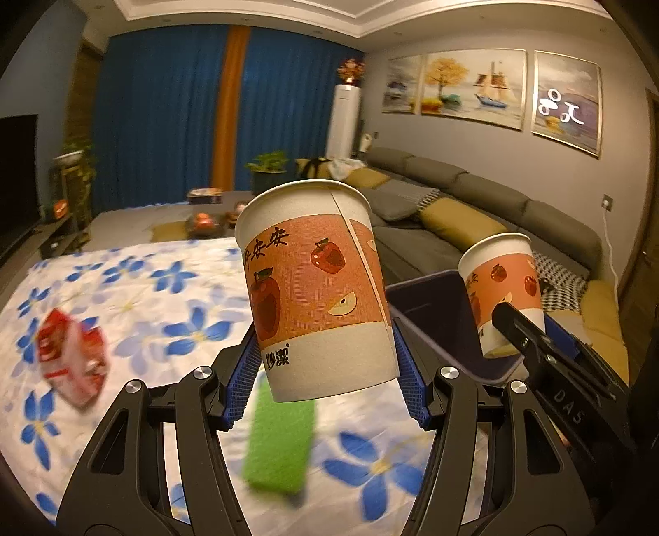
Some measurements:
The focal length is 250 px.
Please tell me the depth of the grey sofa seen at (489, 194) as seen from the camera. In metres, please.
The grey sofa seen at (489, 194) sits about 1.524 m away.
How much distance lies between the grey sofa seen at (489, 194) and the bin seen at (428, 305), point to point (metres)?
It comes to 1.583 m.
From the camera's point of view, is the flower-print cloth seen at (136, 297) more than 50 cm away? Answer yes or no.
no
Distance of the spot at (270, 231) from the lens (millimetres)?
About 93 mm from the camera.
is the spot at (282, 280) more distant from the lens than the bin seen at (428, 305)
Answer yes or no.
no
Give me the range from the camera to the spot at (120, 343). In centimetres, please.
24.0 cm from the camera.
